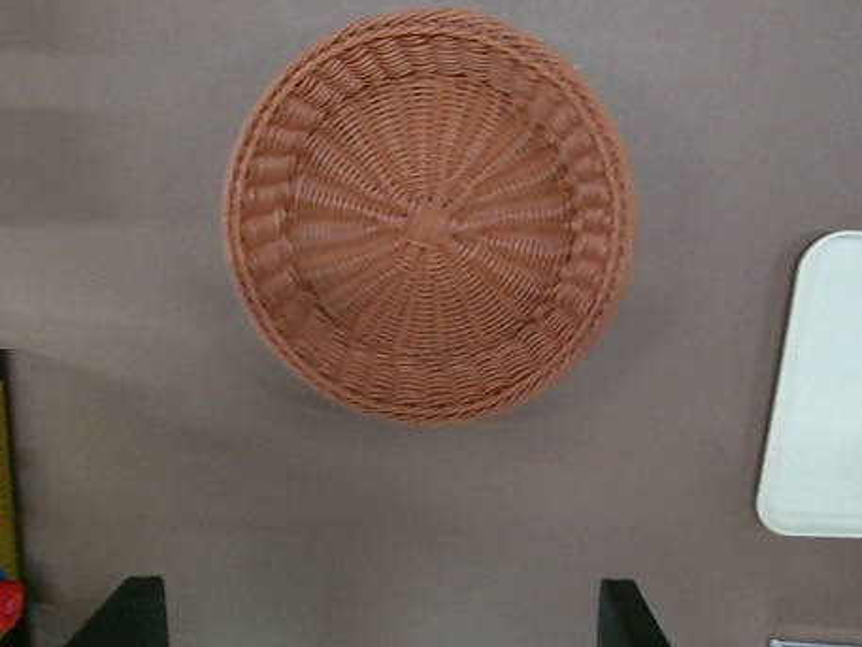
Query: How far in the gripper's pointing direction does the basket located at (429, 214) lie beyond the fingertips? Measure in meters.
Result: 0.417 m from the fingertips.
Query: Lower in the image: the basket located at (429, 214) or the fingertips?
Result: In the image, the fingertips appear lower than the basket located at (429, 214).
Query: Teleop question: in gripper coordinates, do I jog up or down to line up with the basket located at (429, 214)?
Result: Move the gripper up.
